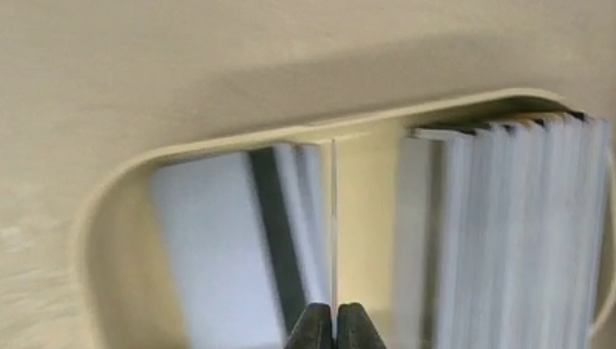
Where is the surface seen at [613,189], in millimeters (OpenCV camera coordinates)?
(112, 5, 240)

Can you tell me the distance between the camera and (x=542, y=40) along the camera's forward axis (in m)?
0.274

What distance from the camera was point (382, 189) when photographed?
271 millimetres

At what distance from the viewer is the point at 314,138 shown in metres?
0.266

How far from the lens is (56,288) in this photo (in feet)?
0.854

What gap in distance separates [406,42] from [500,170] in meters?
0.077

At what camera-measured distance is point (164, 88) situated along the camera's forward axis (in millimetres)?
259

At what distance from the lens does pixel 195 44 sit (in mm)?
260

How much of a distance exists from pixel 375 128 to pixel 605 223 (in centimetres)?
9.4

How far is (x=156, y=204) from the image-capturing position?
0.255 metres

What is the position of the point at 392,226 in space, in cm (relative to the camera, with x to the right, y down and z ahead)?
(3.5, 2.1, 27.1)

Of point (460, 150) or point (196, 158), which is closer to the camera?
point (460, 150)

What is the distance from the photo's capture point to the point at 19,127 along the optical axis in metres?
0.255

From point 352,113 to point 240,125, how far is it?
4.4cm

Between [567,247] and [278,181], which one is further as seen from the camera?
[278,181]

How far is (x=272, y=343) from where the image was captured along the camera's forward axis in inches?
10.35

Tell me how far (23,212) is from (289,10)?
0.126 meters

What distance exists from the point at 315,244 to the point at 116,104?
9.2 cm

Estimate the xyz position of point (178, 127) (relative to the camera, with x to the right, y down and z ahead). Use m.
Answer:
(-0.049, -0.017, 0.261)

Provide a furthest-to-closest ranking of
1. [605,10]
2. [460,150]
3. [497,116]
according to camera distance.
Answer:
[605,10] > [497,116] > [460,150]

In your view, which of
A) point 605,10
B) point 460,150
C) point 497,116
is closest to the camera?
point 460,150

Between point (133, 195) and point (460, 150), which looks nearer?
point (460, 150)

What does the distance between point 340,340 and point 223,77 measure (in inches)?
6.44
